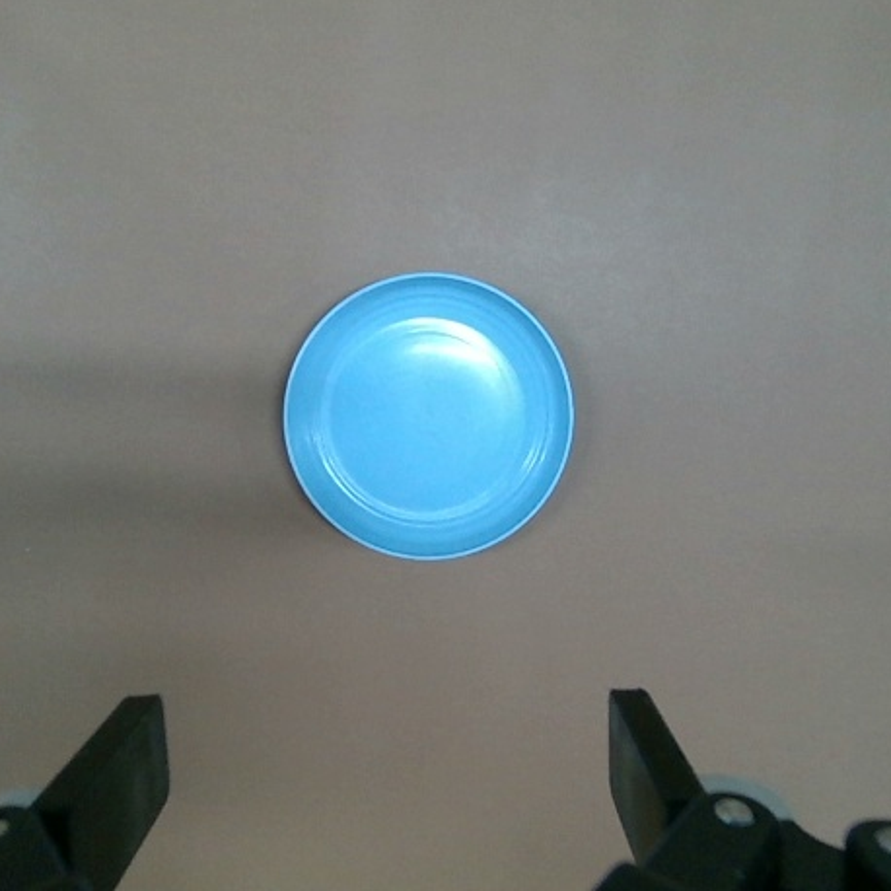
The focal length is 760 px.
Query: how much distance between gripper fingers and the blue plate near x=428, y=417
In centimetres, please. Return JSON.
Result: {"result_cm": 38}
